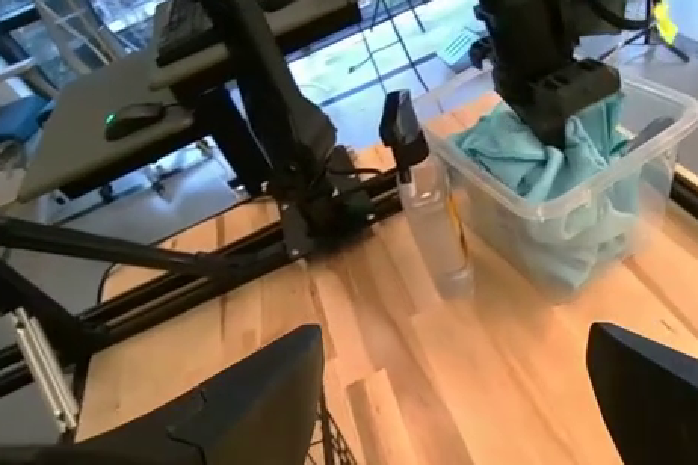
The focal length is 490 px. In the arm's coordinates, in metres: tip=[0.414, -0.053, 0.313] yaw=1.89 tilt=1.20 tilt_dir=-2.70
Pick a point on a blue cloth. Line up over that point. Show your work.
Blue cloth: at (562, 245)
Where the gripper would land: below the image
Gap right in the image ≈ 0.058 m
Gap up in the image ≈ 0.268 m
Image right, in the arm's axes = (cos(yaw), sin(yaw)) = (cos(1.89), sin(1.89)) = (-0.314, 0.949)
Image up, in the arm's axes = (-sin(yaw), cos(yaw)) = (-0.949, -0.314)
Move = gap right × image right + gap up × image up = 0.058 × (-0.314, 0.949) + 0.268 × (-0.949, -0.314) = (-0.273, -0.029) m
Target = tip + move = (0.414, -0.053) + (-0.273, -0.029) = (0.141, -0.082) m
Distance to move = √((-0.273)² + (-0.029)²) = 0.275 m
Lined up before the move (within 0.02 m)? 0.275 ≥ 0.02, so no
